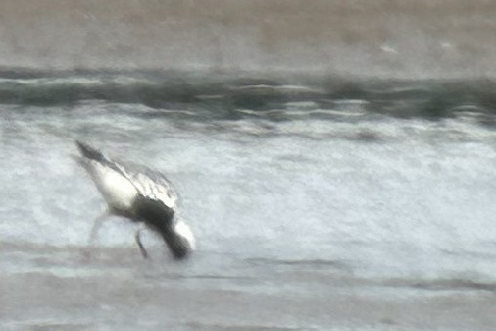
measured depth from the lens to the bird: 2.49 m
